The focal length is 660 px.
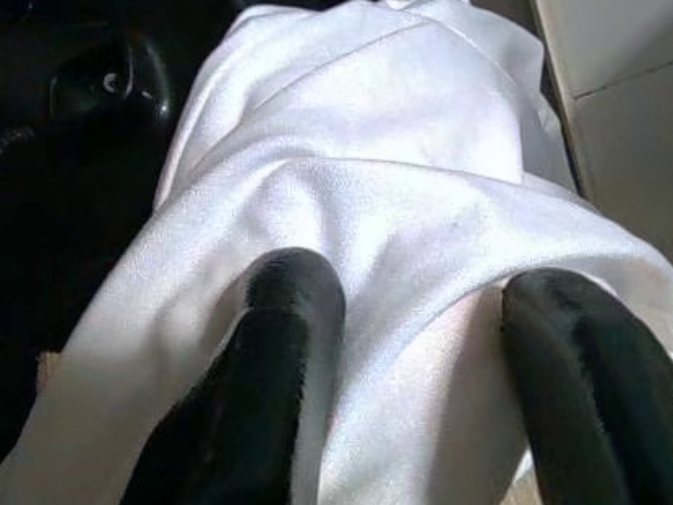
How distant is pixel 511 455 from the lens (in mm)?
92

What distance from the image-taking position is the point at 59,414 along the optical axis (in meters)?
0.13

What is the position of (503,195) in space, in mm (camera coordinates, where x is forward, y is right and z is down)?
(118, 30, -10)

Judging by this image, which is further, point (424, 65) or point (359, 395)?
point (424, 65)

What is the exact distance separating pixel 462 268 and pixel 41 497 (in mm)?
88

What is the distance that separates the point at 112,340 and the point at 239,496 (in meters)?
0.07

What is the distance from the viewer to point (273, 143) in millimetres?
132

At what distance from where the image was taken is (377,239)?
11.2cm

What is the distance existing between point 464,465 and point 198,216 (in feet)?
0.21

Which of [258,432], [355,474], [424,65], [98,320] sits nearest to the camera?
[258,432]

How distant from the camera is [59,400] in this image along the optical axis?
0.13 meters

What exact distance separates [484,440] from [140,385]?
6.1cm

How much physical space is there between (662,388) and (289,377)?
3.9 centimetres

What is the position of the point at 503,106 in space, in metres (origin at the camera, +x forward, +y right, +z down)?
(0.180, 0.046, -0.041)

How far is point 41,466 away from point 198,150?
0.08 m

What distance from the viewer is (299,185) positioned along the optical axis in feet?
0.39

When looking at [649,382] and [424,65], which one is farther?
[424,65]

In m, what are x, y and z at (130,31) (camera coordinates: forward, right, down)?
(0.229, -0.071, -0.077)

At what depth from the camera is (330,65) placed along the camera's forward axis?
16.4cm

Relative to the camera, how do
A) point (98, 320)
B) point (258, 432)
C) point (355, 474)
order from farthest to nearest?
1. point (98, 320)
2. point (355, 474)
3. point (258, 432)

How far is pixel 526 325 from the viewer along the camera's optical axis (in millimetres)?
86

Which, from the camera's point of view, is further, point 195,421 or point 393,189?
point 393,189

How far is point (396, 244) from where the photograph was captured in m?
0.11
